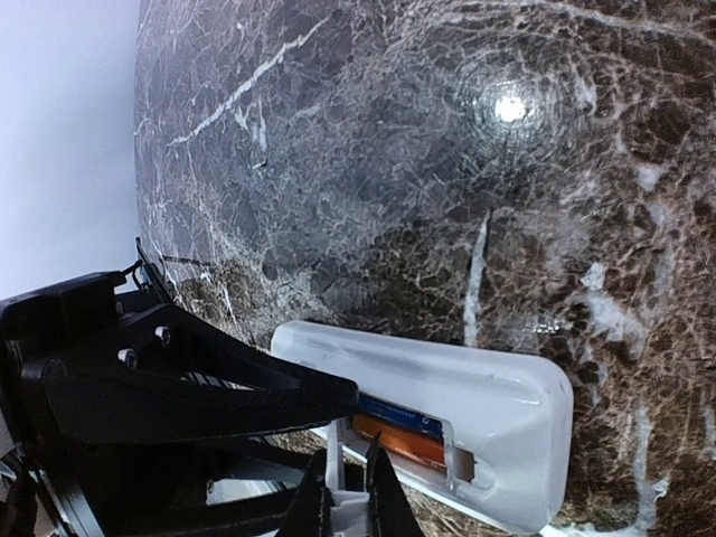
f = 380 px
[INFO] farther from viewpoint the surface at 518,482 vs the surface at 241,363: surface at 241,363
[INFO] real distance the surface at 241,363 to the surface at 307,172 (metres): 0.08
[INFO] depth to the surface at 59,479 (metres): 0.07
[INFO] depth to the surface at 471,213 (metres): 0.09
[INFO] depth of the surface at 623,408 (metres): 0.07
